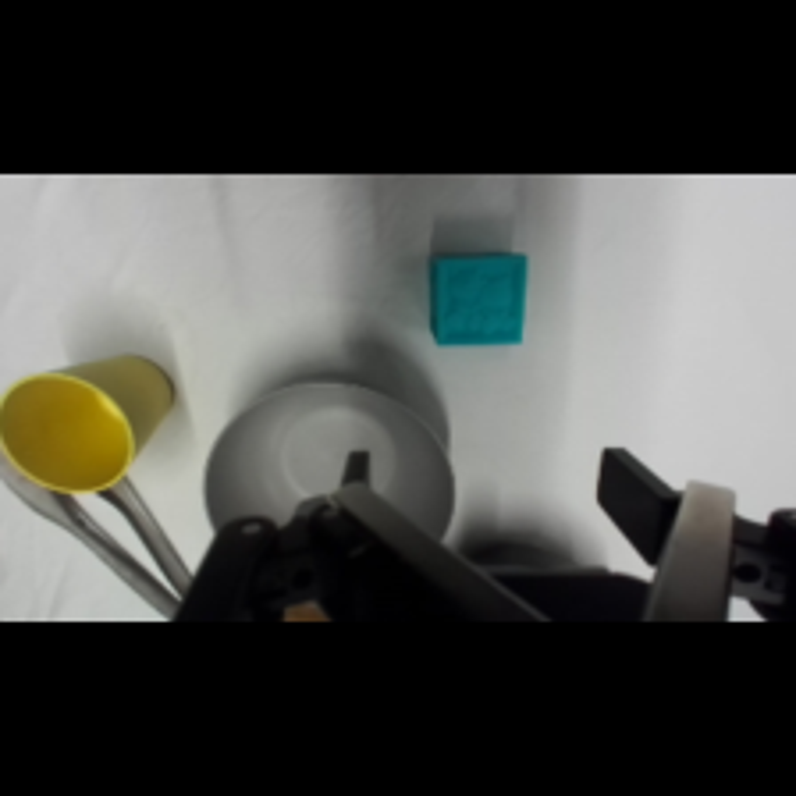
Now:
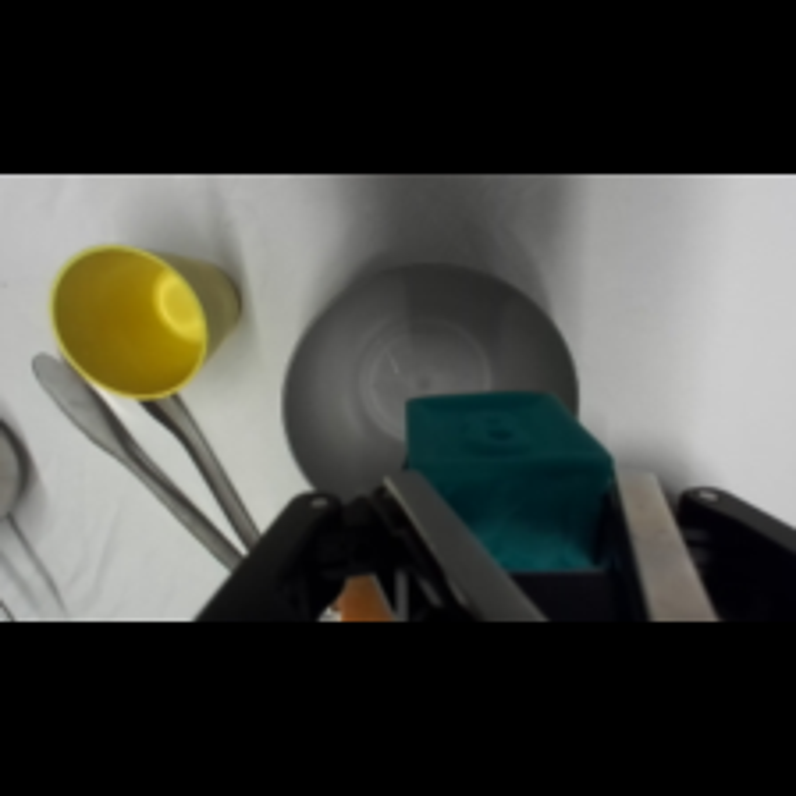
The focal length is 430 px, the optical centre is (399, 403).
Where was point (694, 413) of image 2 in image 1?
[570, 481]
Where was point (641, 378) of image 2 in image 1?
[523, 453]
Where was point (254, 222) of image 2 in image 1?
[184, 326]
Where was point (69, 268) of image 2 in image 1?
[11, 392]
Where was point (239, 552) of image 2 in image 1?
[177, 600]
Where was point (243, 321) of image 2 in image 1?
[176, 407]
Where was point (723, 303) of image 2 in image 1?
[586, 394]
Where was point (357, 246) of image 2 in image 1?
[275, 347]
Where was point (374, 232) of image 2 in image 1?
[290, 336]
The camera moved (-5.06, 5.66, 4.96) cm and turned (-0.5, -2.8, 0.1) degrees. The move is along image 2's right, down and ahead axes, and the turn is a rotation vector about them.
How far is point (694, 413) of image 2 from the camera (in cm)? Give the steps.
Same point in image 1: (570, 481)
Lens distortion: small
Without the rotation = (570, 481) rotated by (0.5, 2.8, -0.1) degrees = (595, 478)
Disparity in x = 595 - 694 = -99 px
Pixels from centre = 595 - 399 = 196 px
Depth = (focal length * move right - pixels from centre * move ahead) / disparity = (430 * (-5.06) - 196 * 4.96) / (-99) = (-2175.8 - 972.16) / (-99) = -3147.96 / (-99) = 31.8 cm
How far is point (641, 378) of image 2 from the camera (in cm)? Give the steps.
Same point in image 1: (523, 453)
Lens distortion: small
Without the rotation = (523, 453) rotated by (0.5, 2.8, -0.1) degrees = (546, 450)
Disparity in x = 546 - 641 = -95 px
Pixels from centre = 546 - 399 = 147 px
Depth = (focal length * move right - pixels from centre * move ahead) / disparity = (430 * (-5.06) - 147 * 4.96) / (-95) = (-2175.8 - 729.12) / (-95) = -2904.92 / (-95) = 30.6 cm
